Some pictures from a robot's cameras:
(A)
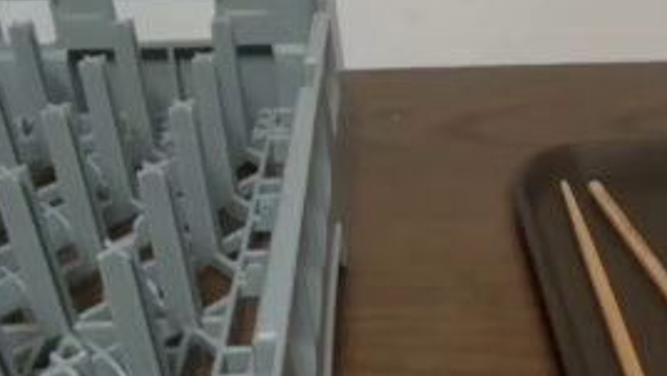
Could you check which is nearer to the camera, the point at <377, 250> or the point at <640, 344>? the point at <640, 344>
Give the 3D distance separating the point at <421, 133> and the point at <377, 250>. 12.8 cm
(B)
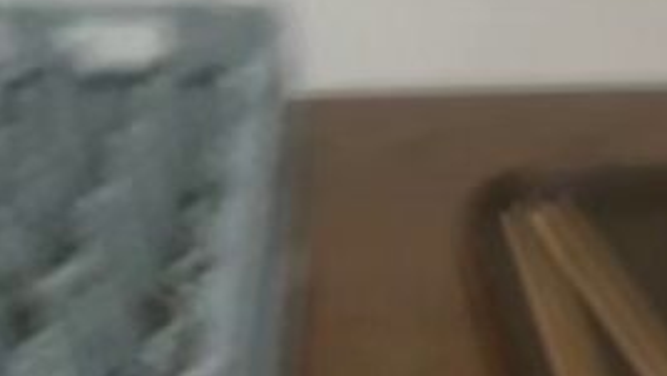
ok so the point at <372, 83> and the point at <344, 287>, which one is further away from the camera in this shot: the point at <372, 83>
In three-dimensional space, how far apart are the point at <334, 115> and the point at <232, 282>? 33.8 cm
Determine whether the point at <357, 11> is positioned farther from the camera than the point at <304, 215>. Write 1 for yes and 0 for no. 1
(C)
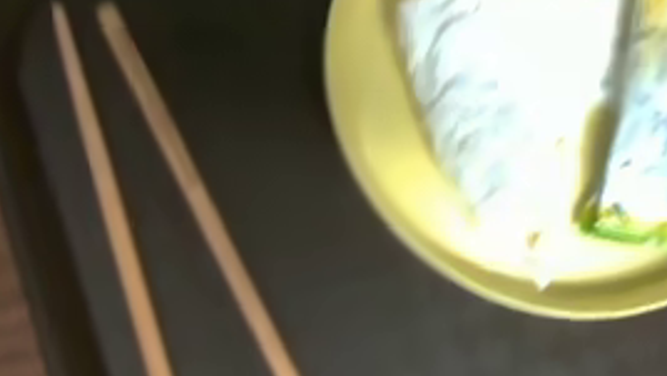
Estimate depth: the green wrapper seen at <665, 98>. 27.5 cm
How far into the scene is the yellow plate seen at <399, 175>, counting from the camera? 28.3 cm
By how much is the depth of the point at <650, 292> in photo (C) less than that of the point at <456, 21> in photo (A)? 31.7 cm
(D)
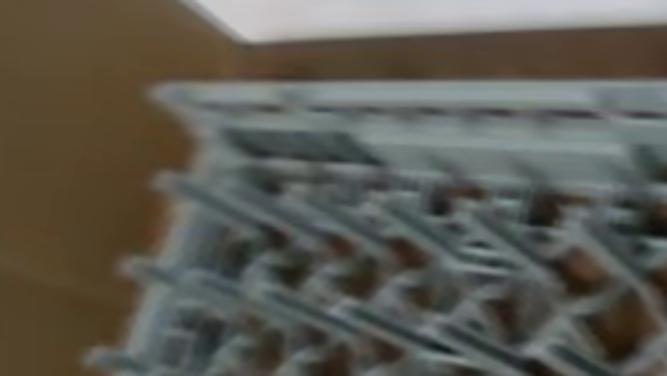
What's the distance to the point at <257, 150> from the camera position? 55.4 cm
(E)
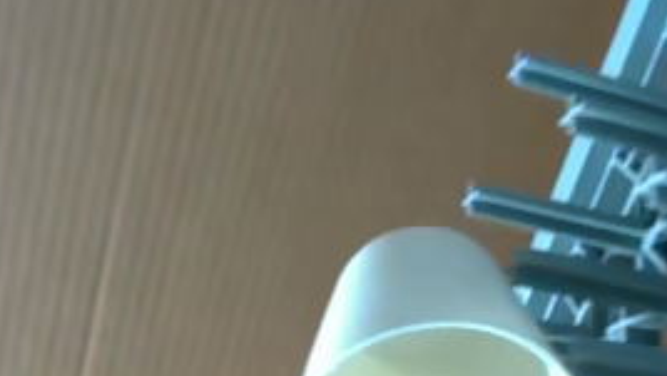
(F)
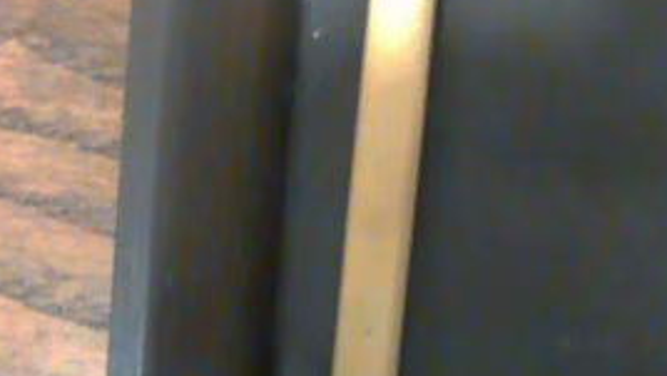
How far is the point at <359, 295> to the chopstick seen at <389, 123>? 2.1 cm
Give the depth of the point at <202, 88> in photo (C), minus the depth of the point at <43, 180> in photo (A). -17.6 cm
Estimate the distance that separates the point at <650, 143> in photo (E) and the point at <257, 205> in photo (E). 22.1 cm
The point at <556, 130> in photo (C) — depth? 28.1 cm
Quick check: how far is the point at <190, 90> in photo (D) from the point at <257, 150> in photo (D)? 7.0 cm
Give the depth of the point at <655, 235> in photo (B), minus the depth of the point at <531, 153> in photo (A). -6.4 cm
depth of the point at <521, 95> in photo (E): 39.9 cm
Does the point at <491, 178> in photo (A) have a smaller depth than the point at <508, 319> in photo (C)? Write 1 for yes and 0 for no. 0
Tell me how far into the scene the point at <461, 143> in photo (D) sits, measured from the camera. 41.3 cm
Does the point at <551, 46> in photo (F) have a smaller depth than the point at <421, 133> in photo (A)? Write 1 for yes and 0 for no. 1
